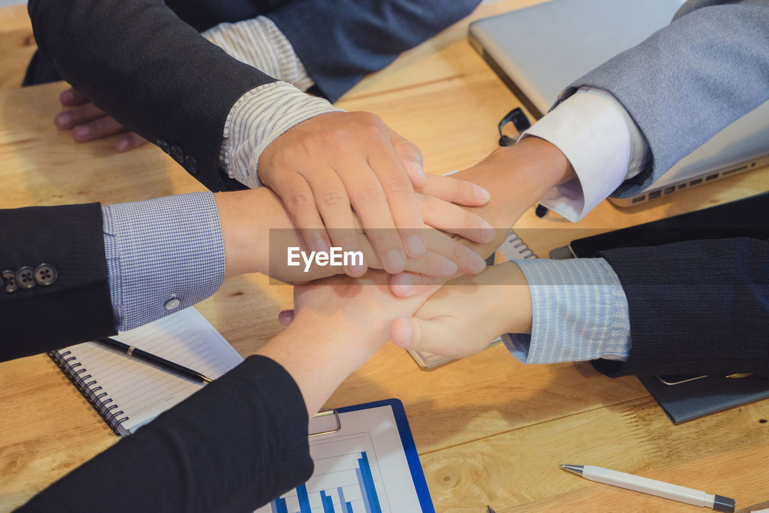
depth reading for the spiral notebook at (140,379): 728 millimetres.
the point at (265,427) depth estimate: 597 millimetres.
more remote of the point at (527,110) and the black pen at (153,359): The point at (527,110).
